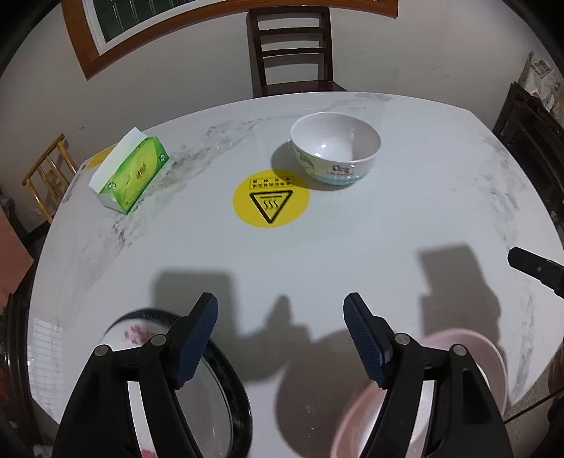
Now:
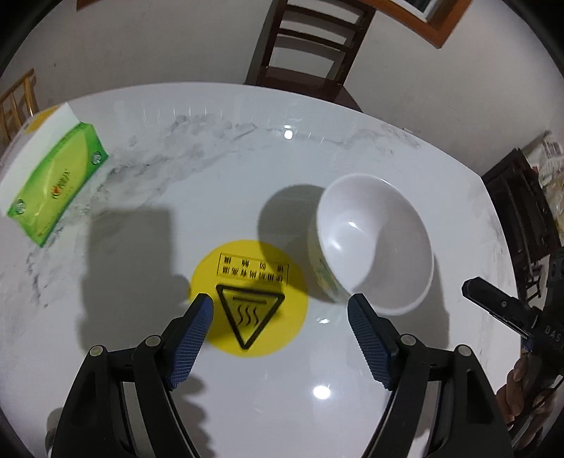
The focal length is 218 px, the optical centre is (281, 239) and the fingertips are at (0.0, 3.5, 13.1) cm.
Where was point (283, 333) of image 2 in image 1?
[295, 210]
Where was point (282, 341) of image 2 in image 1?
[295, 215]
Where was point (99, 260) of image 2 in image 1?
[173, 204]
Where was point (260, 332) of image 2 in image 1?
[279, 212]
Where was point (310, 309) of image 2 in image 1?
[312, 195]
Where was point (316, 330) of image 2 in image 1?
[318, 207]
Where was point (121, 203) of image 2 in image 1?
[184, 175]
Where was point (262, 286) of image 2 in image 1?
[278, 189]
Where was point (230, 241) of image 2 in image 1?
[254, 173]
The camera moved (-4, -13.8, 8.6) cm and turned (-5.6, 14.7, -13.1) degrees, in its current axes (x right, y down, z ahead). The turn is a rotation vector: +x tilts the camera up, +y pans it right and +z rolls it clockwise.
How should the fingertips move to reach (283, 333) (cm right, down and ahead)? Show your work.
Match in image 1: (295, 210)
Lens distortion: small
Without the rotation = (295, 210) rotated by (5.6, -14.7, 13.1) degrees = (248, 185)
Shift in y = 185 - 333 = -148 px
Pixels from centre = 185 - 239 = -54 px
Depth = (focal length * move down - pixels from centre * move ahead) / shift = (218 * (-13.8) - (-54) * 8.6) / (-148) = (-3008.4 - (-464.4)) / (-148) = -2544 / (-148) = 17.2 cm
Right of the camera: about 0.2 cm
Down from the camera: about 8.0 cm
From the fingertips = (right, down, depth) - fingertips = (0.2, 8.0, 17.2) - (0.0, 3.5, 13.1) = (0.2, 4.5, 4.1) cm
Between the fingers? no
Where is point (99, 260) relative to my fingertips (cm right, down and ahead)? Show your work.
Match in image 1: (173, 204)
Lens distortion: too large to triangulate
Depth: about 14.5 cm
Right of the camera: about -16.4 cm
Down from the camera: about 1.9 cm
From the fingertips = (right, down, depth) - fingertips = (-16.4, 1.9, 14.5) - (0.0, 3.5, 13.1) = (-16.4, -1.6, 1.4) cm
Between the fingers? no
